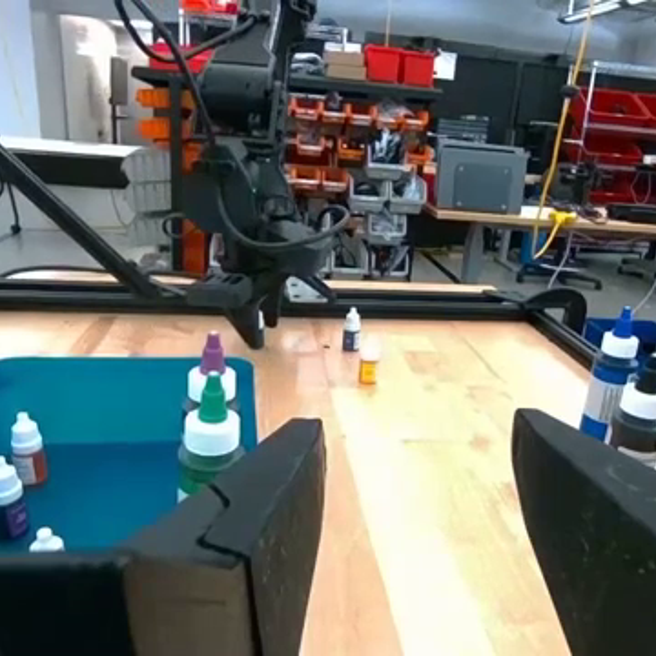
Is the bottle at pixel (6,491) located at a straight-line distance of at most 70 centimetres from the gripper's fingertips? Answer in JSON.
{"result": true}

Hey, quick one: is the green cap at pixel (212,403) or the black cap at pixel (649,372) closer to the gripper's fingertips? Answer in JSON.
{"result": "green cap"}

